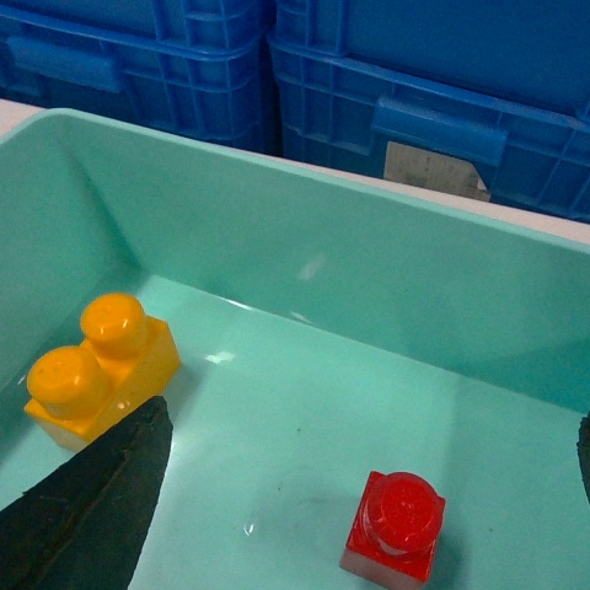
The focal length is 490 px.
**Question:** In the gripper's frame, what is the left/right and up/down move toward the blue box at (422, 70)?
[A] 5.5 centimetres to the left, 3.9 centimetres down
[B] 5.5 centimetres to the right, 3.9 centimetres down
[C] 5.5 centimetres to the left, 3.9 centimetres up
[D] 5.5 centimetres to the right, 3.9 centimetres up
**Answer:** [D] 5.5 centimetres to the right, 3.9 centimetres up

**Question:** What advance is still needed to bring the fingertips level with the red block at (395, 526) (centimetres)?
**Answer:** 3.0 centimetres.

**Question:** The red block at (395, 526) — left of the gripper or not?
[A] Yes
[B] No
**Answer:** [B] No

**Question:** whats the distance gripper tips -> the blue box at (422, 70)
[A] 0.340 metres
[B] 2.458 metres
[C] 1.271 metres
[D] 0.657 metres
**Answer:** [A] 0.340 metres

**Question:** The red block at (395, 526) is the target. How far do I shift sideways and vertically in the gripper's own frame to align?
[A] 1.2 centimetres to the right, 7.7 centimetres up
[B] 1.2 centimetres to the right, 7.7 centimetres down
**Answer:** [B] 1.2 centimetres to the right, 7.7 centimetres down

